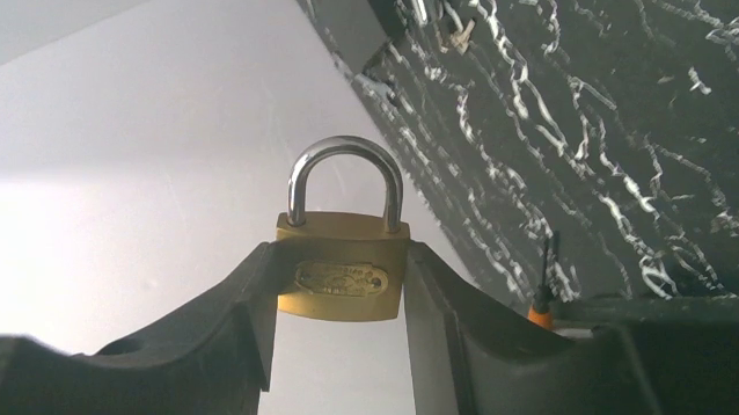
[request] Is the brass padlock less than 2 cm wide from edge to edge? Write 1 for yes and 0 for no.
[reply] 0
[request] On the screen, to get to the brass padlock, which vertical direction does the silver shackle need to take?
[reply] down
